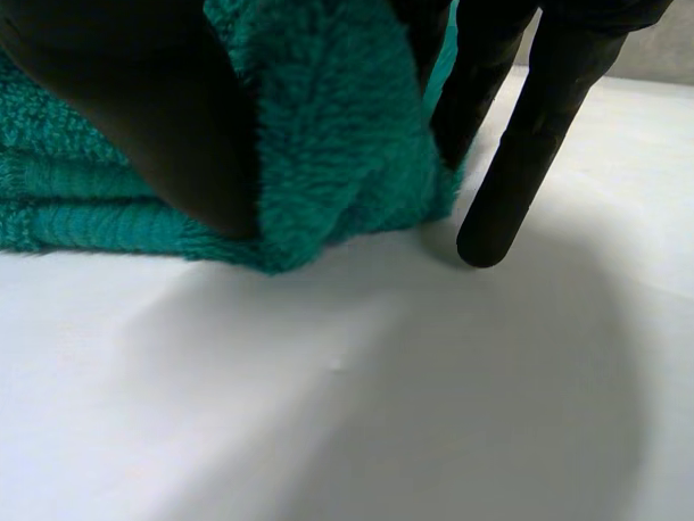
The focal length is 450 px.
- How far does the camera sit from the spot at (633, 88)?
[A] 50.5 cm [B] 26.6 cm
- [A] 50.5 cm
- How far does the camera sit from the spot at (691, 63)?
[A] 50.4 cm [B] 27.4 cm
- [A] 50.4 cm
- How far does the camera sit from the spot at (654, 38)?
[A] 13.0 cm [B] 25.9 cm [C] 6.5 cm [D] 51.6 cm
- [D] 51.6 cm
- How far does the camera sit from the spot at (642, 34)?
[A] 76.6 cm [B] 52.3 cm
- [B] 52.3 cm
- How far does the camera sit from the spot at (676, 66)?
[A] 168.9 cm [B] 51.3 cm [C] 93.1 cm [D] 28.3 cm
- [B] 51.3 cm
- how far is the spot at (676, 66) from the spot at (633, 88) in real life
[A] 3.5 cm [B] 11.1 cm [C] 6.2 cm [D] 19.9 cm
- [C] 6.2 cm
